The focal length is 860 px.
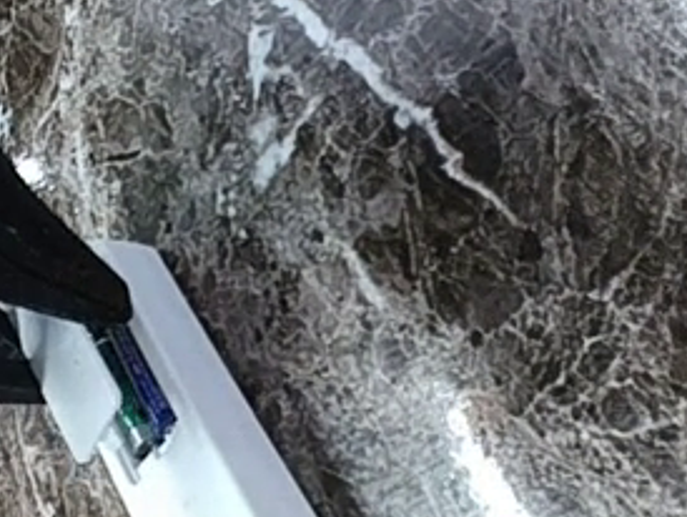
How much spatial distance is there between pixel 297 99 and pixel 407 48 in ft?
0.109

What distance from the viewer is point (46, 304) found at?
0.173m

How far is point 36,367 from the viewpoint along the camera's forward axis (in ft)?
0.636

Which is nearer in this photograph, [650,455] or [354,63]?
[650,455]

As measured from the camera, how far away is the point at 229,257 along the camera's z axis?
0.215m

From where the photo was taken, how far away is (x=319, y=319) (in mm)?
195

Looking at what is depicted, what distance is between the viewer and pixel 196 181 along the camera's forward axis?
226mm

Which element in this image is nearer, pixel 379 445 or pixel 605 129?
pixel 605 129

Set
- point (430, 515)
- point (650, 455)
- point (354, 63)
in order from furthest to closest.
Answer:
point (354, 63)
point (430, 515)
point (650, 455)

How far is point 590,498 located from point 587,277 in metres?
0.040

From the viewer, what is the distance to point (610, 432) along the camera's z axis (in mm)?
150

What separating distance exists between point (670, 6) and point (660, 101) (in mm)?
18

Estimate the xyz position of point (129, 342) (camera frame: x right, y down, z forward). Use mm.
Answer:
(-50, 20, 198)

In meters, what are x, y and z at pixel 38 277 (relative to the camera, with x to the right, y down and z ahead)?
(-0.062, 0.004, 0.168)

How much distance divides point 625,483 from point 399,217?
2.89 inches

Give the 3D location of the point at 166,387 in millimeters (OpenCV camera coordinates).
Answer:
(-40, 30, 195)

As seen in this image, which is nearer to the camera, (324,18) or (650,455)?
(650,455)

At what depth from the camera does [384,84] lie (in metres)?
0.190

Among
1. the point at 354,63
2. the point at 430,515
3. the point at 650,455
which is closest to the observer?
the point at 650,455

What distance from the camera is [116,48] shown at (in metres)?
0.257

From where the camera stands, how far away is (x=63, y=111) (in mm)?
273

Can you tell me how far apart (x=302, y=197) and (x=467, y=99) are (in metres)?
0.048

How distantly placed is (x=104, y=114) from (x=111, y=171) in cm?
2.0
